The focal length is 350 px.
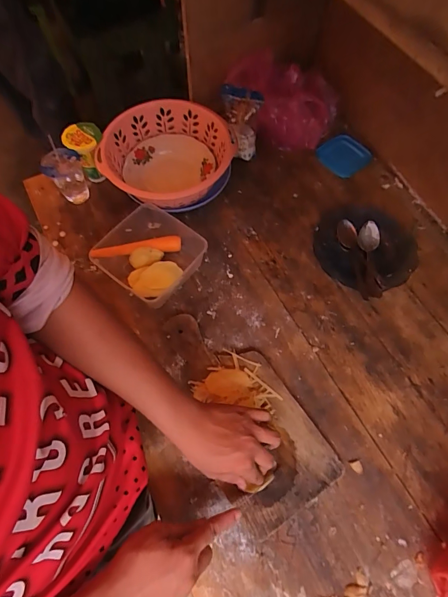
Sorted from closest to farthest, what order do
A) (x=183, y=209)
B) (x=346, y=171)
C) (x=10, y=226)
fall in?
(x=10, y=226) < (x=183, y=209) < (x=346, y=171)

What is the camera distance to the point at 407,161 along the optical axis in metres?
0.71

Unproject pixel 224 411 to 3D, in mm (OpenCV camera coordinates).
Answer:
(1, 148, 448)

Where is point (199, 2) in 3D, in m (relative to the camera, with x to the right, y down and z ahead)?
(-0.043, -0.513, 0.643)

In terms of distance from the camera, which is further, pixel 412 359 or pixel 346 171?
pixel 346 171

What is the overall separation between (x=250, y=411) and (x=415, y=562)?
303 millimetres

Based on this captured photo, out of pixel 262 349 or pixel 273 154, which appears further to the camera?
pixel 273 154

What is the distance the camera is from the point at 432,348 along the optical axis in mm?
593

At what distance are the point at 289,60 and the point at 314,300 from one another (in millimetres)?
505

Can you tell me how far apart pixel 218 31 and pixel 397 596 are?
0.93m

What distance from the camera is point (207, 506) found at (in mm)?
482

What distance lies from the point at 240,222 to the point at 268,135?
19.9 centimetres

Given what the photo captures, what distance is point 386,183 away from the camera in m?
0.73

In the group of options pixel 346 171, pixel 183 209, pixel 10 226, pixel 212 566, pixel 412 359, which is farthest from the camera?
pixel 346 171

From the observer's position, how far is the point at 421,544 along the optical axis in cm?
46.5

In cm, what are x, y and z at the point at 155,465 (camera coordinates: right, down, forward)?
(-10.2, 24.7, 50.5)

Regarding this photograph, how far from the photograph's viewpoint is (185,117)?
2.318 feet

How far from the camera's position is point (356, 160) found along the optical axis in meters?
0.74

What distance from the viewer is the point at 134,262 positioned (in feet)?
2.06

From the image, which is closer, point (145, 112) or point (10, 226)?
point (10, 226)

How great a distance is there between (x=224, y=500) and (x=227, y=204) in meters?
0.52

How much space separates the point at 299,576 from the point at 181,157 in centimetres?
73.0

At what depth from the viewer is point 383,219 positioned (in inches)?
27.33
